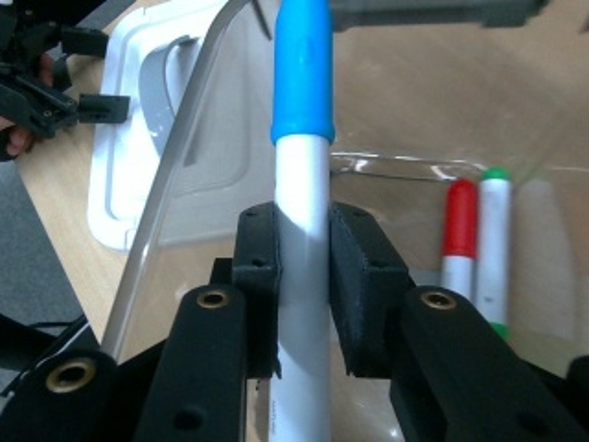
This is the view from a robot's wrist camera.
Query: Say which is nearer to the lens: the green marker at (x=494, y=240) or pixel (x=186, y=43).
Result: green marker at (x=494, y=240)
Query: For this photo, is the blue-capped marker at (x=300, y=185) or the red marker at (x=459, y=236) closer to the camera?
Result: blue-capped marker
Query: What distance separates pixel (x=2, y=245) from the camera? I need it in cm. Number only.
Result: 113.3
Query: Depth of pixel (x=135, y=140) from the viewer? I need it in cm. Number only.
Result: 31.9
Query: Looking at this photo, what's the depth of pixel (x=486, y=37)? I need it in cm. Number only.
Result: 28.7
